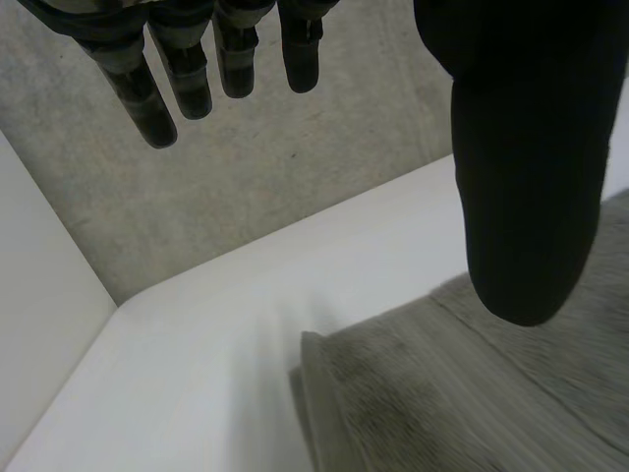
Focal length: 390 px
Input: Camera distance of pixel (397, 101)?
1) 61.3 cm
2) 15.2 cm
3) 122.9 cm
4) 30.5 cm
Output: 1)
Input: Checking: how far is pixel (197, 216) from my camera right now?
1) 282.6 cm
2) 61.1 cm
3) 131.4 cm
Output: 2)
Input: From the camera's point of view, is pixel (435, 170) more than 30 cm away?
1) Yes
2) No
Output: 1)
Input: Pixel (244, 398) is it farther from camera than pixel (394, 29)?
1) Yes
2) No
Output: 2)
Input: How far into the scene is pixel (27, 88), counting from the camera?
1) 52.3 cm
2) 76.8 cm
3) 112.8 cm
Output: 1)
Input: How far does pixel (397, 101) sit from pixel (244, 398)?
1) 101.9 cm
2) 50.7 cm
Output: 2)
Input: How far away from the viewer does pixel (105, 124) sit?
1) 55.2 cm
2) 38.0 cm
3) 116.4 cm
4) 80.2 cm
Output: 1)
